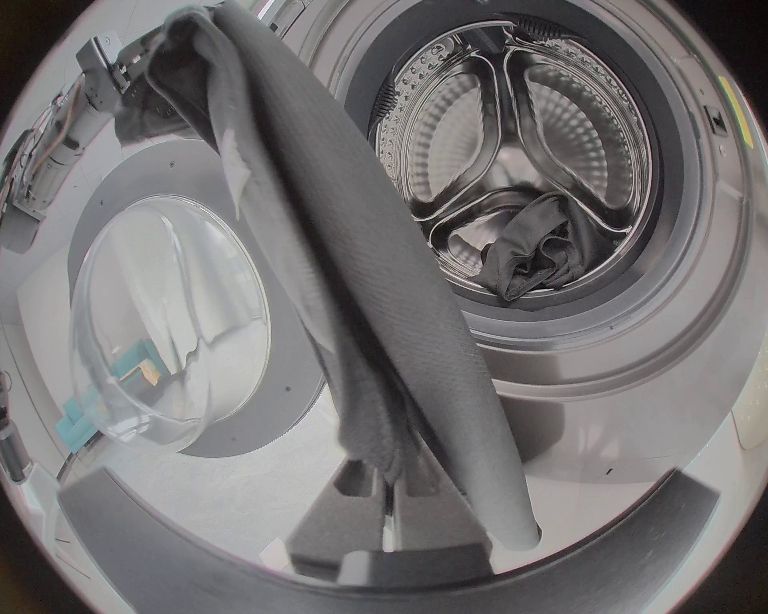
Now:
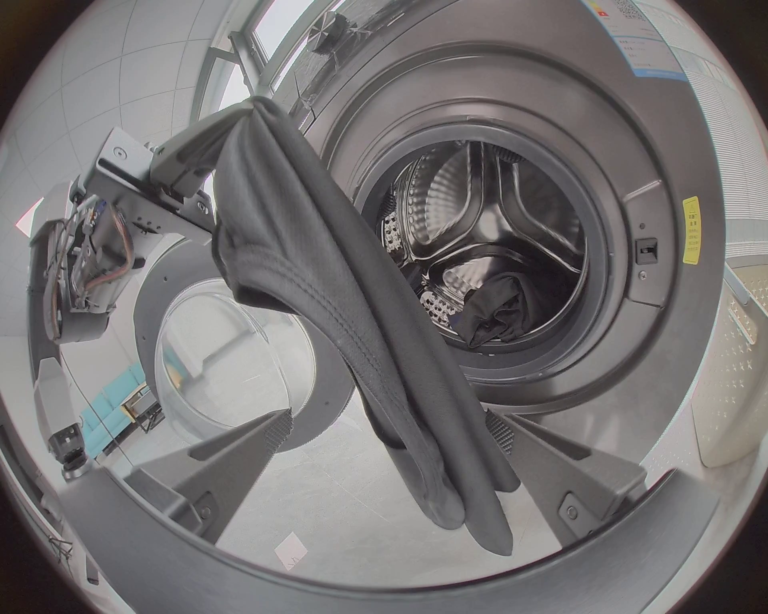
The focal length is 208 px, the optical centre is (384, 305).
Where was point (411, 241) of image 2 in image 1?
[409, 197]
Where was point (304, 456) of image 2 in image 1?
[276, 462]
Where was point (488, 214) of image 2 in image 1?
[504, 155]
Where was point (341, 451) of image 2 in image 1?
[319, 458]
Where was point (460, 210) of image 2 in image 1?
[470, 156]
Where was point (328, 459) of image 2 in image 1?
[304, 467]
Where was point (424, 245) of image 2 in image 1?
[425, 203]
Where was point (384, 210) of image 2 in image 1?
[380, 108]
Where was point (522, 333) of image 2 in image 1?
[579, 274]
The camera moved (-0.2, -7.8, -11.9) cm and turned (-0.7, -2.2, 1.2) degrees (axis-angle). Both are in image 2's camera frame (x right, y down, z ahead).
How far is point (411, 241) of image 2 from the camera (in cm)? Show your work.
Same point in image 1: (409, 197)
Lens distortion: too large to triangulate
Estimated depth ≈ 57.5 cm
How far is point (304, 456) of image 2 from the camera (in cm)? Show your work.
Same point in image 1: (276, 462)
Lens distortion: too large to triangulate
Estimated depth ≈ 60.4 cm
